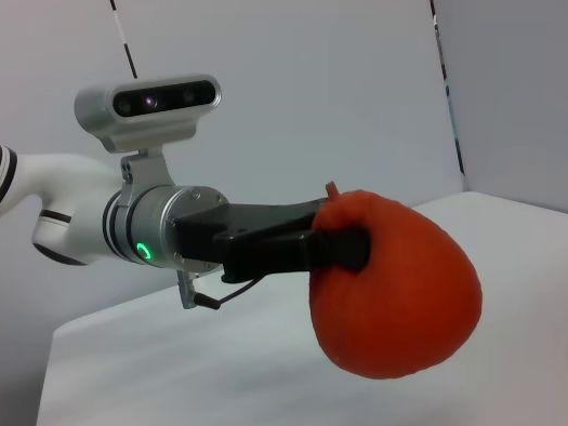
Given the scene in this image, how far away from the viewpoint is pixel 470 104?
2.896 feet

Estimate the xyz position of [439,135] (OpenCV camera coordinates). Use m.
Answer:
(0.220, -0.109, 0.934)

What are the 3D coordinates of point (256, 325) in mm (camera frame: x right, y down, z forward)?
(-28, 115, 664)

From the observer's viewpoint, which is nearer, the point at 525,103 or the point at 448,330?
the point at 448,330

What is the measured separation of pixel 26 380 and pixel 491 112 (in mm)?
691

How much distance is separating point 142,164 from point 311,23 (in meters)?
0.483

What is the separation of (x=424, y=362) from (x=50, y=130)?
0.650 m

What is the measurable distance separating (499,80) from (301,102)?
0.249 metres

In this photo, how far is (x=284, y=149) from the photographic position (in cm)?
88.8

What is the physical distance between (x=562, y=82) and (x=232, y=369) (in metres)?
0.457

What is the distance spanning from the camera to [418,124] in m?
0.923

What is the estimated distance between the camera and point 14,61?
0.791 m

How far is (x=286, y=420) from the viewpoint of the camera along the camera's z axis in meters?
0.480

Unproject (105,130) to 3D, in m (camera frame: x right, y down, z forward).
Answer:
(-0.112, -0.052, 0.414)

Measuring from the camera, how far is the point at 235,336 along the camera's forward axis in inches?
25.61

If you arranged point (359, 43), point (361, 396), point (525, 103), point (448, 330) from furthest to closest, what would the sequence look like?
1. point (359, 43)
2. point (525, 103)
3. point (361, 396)
4. point (448, 330)

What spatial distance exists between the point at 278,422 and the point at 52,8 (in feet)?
1.881

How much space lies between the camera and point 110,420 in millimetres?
545

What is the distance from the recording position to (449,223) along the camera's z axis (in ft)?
2.727

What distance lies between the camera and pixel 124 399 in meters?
0.577

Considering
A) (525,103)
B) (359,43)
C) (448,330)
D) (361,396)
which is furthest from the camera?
(359,43)

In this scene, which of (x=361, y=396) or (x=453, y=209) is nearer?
(x=361, y=396)

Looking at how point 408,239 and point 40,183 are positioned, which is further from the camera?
point 40,183
